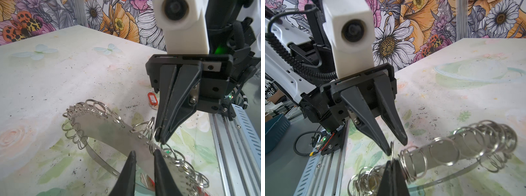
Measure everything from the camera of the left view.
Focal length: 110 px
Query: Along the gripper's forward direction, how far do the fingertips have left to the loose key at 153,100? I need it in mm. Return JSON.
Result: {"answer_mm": 209}
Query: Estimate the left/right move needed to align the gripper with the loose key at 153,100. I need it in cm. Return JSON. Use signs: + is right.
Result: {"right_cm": 2.4}
